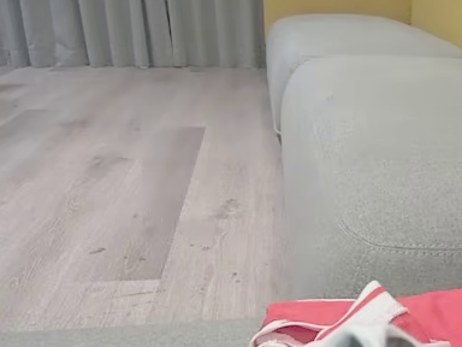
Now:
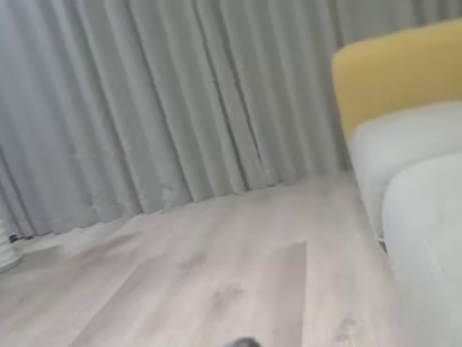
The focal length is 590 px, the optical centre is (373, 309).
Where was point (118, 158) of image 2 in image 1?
out of view
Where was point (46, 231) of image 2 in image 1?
out of view
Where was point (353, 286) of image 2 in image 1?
[243, 173]
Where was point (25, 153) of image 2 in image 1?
out of view
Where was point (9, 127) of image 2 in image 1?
out of view
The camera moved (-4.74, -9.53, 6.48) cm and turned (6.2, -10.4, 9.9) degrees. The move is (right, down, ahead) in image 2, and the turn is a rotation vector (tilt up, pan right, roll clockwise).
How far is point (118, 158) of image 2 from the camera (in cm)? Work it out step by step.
Same point in image 1: out of view, so can't triangulate
Depth ≈ 327.9 cm
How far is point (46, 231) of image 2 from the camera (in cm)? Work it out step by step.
Same point in image 1: out of view, so can't triangulate
Depth ≈ 337.8 cm
